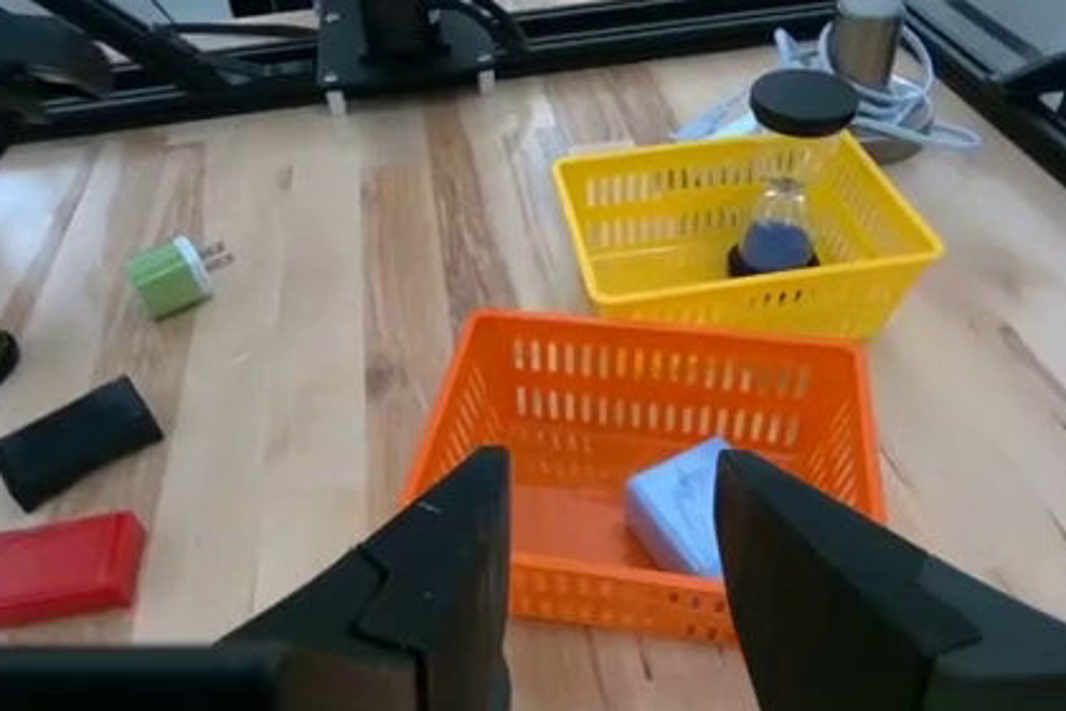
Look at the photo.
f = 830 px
Input: Could you work out the distance between the green charger @ (166, 270) and the yellow basket @ (656, 199)? Use a full sentence.
Output: The green charger @ (166, 270) and the yellow basket @ (656, 199) sit about 10.0 inches from each other.
Input: Not the length, the width: how wide is the green charger @ (166, 270)? Use a full sentence.
Output: The width across the green charger @ (166, 270) works out to 1.4 inches.
Input: What's the z-distance of the green charger @ (166, 270) from the camera? Use a full sentence.
Output: The distance between the lens and the green charger @ (166, 270) is 16.5 inches.
Input: Could you estimate how far the yellow basket is from the camera? Use a full sentence.
Output: The distance from the camera to the yellow basket is 17.0 inches.
